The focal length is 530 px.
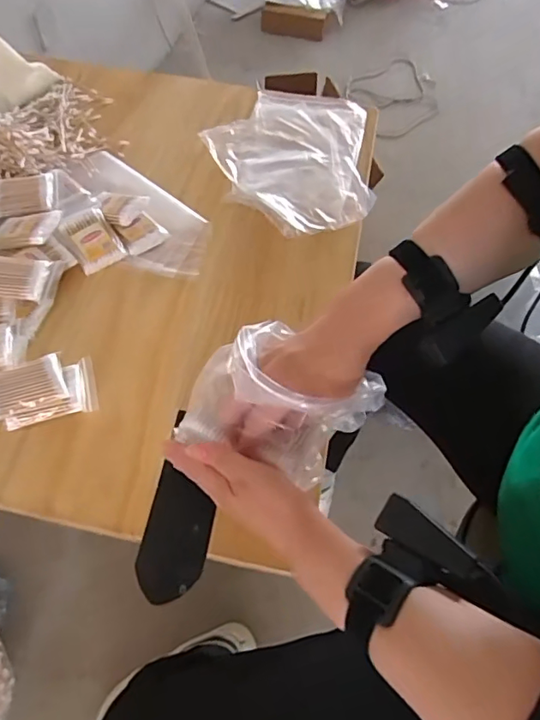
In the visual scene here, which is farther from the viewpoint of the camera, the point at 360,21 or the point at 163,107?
the point at 360,21

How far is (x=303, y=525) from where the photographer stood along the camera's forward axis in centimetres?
39.9

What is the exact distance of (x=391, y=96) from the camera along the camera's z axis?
5.939 feet

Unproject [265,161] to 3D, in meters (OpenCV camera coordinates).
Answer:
(-0.007, -0.298, 0.777)

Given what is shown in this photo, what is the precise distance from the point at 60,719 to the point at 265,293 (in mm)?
731

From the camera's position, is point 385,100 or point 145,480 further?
point 385,100

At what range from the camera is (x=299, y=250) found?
2.263 ft

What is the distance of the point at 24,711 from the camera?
2.737ft

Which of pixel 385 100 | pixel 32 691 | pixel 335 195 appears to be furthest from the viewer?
pixel 385 100

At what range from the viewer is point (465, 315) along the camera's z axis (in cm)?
43.8

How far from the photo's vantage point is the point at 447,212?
1.371 feet

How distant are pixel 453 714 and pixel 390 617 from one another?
0.056 metres

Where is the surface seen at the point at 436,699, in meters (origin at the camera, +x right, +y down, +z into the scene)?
(0.095, 0.193, 0.307)

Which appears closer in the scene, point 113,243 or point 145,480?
point 145,480

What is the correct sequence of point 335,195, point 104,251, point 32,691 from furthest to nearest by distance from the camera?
point 32,691 > point 335,195 > point 104,251

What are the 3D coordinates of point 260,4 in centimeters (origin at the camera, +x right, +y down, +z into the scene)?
(-4.2, -150.8, 216.9)

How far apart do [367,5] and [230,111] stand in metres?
1.723

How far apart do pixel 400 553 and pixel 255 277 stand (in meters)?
0.402

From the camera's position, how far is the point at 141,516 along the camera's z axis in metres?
0.507

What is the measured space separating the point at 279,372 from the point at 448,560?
0.184 m

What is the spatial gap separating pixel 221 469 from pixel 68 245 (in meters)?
0.384

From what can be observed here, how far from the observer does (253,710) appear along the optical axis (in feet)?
1.644

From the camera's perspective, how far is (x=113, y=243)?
665 mm
